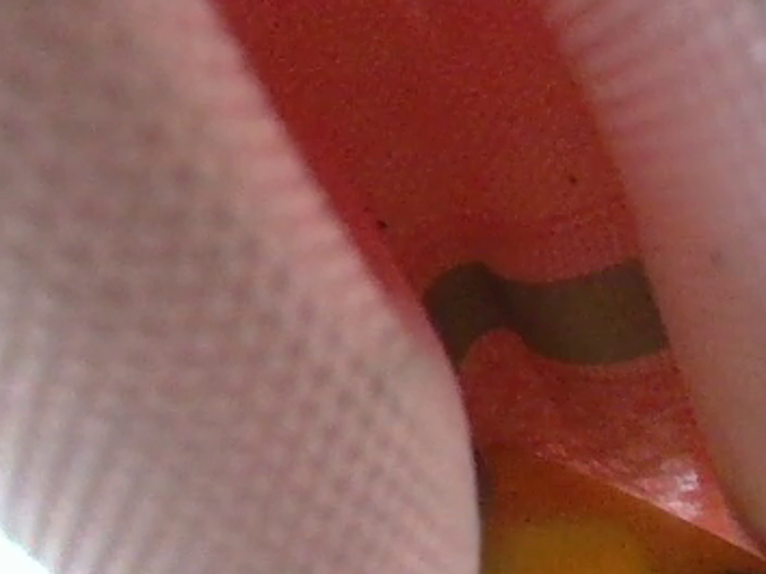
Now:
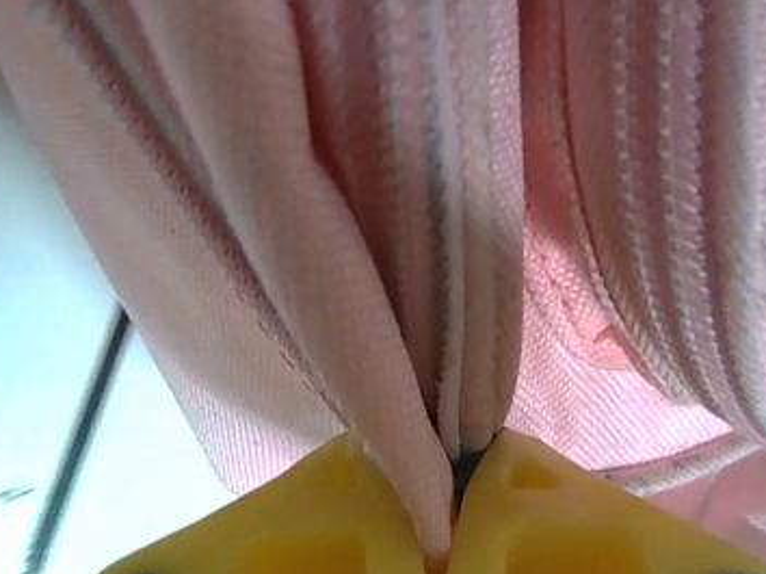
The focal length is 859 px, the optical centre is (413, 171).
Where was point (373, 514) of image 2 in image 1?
on the gripper
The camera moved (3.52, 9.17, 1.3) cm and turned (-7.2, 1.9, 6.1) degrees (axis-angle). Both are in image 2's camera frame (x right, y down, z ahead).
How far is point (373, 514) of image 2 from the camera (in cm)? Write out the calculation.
In image 1: it moves with the camera, so can't triangulate
Depth by eye ≈ 7.3 cm
